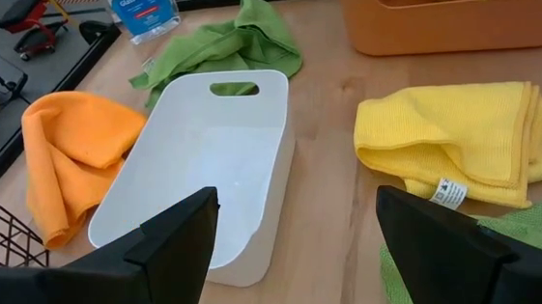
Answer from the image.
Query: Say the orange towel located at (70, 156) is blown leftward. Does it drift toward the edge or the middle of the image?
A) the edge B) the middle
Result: A) the edge
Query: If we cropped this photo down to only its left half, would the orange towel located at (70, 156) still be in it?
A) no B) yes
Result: B) yes
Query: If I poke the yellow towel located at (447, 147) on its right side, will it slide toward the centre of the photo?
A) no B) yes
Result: B) yes
